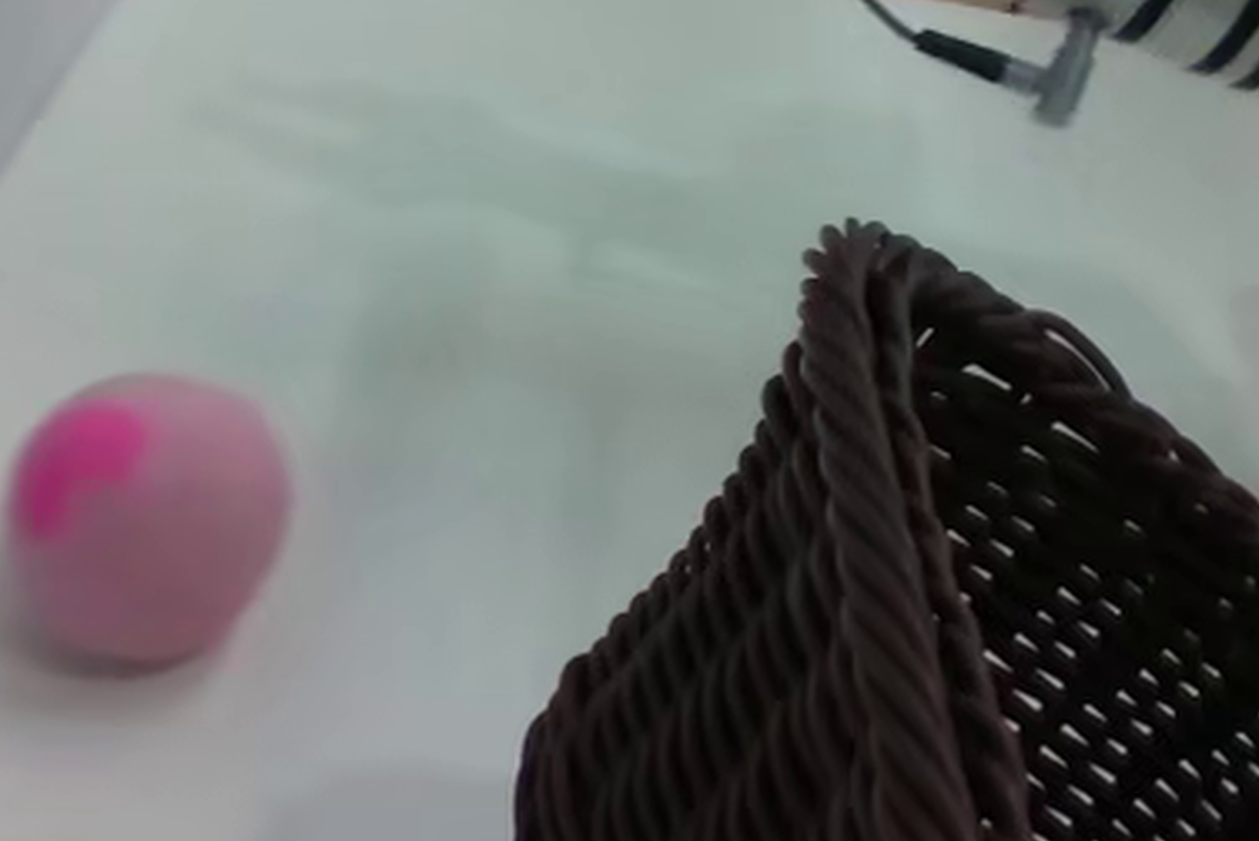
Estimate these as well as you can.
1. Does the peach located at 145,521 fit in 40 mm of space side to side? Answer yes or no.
No
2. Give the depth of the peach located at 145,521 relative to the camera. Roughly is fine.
444 mm
